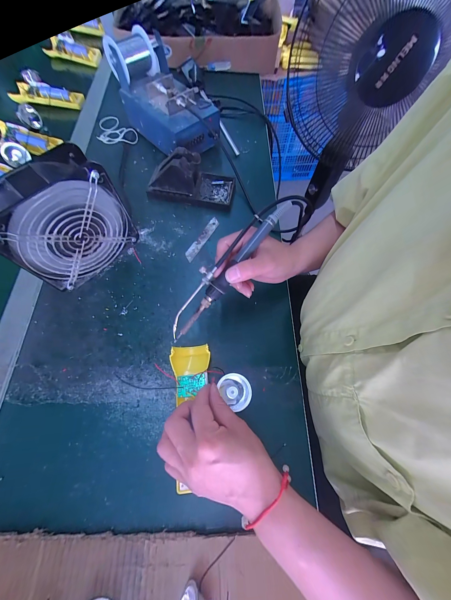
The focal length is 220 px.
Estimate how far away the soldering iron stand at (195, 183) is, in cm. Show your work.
Edges: (154, 169), (235, 188)
Real size across the view ≈ 15.1 cm
Apparent size = √((235 − 154)² + (188 − 169)²) = 83 px
Distance = focal length × real size / apparent size = 220 × 15.1 / 83 = 40.0 cm
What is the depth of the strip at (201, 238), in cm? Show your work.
Edges: (217, 219), (187, 259)
Real size across the view ≈ 8.9 cm
Apparent size = √((217 − 187)² + (259 − 219)²) = 50 px
Distance = focal length × real size / apparent size = 220 × 8.9 / 50 = 39.2 cm
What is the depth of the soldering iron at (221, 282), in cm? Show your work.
Edges: (172, 332), (306, 198)
Real size across the view ≈ 22.5 cm
Apparent size = √((306 − 172)² + (332 − 198)²) = 190 px
Distance = focal length × real size / apparent size = 220 × 22.5 / 190 = 26.1 cm
